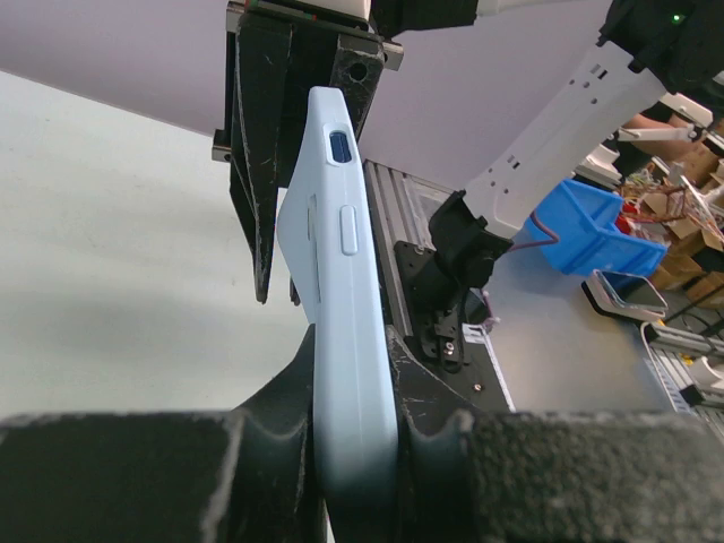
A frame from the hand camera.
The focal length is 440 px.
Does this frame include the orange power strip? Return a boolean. false
Estimate depth: the case located at 339,260. around 0.106 m
